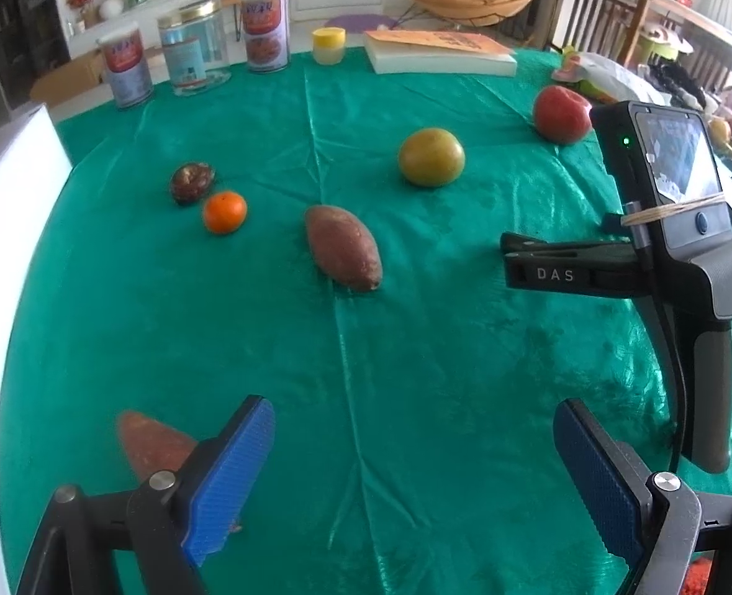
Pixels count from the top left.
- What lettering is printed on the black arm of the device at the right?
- The letters DAS
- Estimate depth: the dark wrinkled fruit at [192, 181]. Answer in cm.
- It's 29.5 cm away.
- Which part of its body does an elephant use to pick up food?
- An elephant uses its trunk to pick up food.
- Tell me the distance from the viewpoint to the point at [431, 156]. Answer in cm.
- Maybe 28.2 cm.
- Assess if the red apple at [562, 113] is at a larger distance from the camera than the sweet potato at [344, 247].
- yep
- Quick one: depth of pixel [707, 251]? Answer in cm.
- Approximately 13.4 cm.
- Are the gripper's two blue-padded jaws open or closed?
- The jaws are open, with a wide gap between them.
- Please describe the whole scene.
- A table covered with a shiny green cloth holds several pieces of produce, including a small orange fruit, a red fruit and brown tubers. Cans, a jar and a book sit along the far edge. A gripper with blue pads reaches in from the bottom, and another black device with a screen stands at the right.
